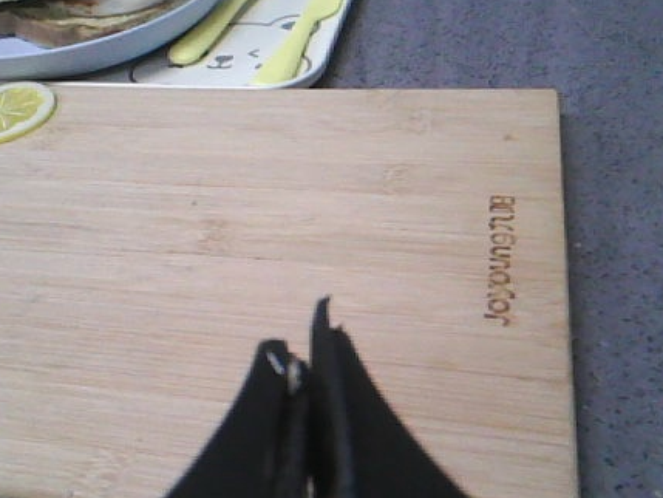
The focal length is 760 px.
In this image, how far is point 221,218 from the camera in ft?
1.080

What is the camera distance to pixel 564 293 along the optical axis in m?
0.280

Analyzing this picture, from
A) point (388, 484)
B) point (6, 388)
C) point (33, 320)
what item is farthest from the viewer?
point (33, 320)

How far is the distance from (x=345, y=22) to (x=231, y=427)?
0.435 metres

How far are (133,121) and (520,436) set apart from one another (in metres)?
0.256

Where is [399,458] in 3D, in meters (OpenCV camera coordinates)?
(0.007, 0.022, 0.082)

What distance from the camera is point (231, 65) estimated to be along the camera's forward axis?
18.00 inches

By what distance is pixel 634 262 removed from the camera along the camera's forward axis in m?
0.311

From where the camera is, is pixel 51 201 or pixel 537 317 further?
pixel 51 201

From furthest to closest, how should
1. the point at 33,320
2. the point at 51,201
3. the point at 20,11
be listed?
the point at 20,11 > the point at 51,201 > the point at 33,320

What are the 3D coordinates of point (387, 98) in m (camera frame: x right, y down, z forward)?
(0.028, -0.077, 0.384)

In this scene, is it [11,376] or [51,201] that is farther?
[51,201]

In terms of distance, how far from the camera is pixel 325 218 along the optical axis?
322 mm

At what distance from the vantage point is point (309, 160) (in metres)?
0.353

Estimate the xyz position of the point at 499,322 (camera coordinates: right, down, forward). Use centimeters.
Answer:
(5.9, 2.5, 27.3)

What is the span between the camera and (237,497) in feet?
0.246

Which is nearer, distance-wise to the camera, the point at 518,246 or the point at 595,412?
the point at 595,412

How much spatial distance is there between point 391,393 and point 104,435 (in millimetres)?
96

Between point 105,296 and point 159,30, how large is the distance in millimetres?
212

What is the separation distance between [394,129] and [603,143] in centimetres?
9.9

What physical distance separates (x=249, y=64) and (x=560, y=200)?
0.221 metres

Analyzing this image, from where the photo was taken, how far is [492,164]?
0.337 metres

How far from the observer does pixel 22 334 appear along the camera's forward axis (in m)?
0.292
